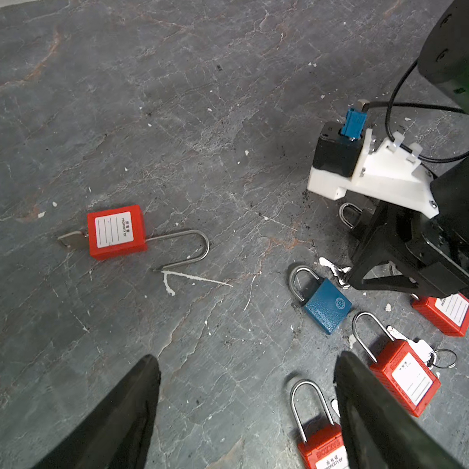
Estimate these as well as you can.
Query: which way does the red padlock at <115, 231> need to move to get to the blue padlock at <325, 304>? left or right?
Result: right
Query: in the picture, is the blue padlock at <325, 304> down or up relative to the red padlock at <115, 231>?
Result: down
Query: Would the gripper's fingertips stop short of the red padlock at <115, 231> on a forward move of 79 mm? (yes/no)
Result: yes
